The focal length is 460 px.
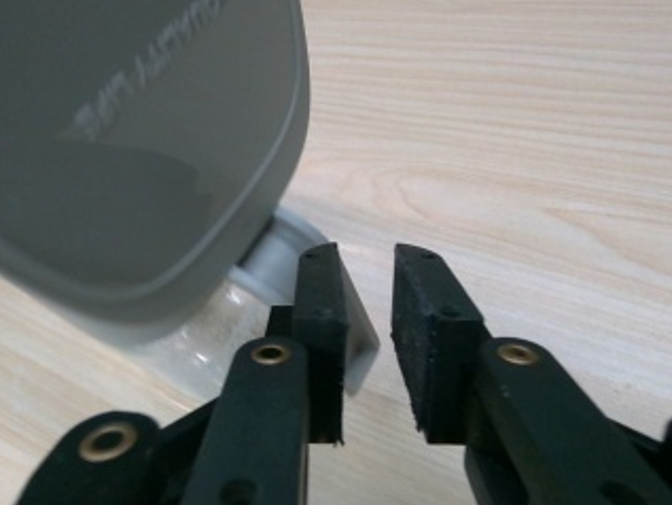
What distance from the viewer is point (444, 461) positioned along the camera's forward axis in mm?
160

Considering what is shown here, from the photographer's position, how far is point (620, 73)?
246mm

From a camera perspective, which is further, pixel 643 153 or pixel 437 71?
pixel 437 71

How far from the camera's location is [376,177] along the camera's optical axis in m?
0.24

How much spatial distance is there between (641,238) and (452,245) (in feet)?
0.25

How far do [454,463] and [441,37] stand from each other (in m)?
0.25

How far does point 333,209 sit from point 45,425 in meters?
0.16

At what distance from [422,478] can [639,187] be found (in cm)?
15.5

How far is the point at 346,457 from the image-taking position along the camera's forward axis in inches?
6.57

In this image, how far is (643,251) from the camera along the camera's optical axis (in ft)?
0.62

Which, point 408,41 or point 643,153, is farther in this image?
point 408,41

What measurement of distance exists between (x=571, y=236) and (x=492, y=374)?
155 millimetres

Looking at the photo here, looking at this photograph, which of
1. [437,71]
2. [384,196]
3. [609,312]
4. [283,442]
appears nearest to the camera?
[283,442]

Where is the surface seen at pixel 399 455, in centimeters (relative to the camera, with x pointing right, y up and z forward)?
(2.2, -7.2, 16.4)

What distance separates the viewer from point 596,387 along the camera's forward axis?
16.3 cm

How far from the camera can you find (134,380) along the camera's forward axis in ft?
0.66

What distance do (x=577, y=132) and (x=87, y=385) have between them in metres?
0.26

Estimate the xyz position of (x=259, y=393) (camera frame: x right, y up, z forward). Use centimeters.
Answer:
(-1.0, -1.9, 6.1)

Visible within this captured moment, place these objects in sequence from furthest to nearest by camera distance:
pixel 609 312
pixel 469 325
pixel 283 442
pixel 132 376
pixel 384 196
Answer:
1. pixel 384 196
2. pixel 132 376
3. pixel 609 312
4. pixel 469 325
5. pixel 283 442

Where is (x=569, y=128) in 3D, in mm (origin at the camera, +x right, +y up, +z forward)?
(116, 62, 231)

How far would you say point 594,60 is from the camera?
0.26 meters

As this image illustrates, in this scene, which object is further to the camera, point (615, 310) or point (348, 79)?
point (348, 79)

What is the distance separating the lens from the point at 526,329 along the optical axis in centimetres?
18.0
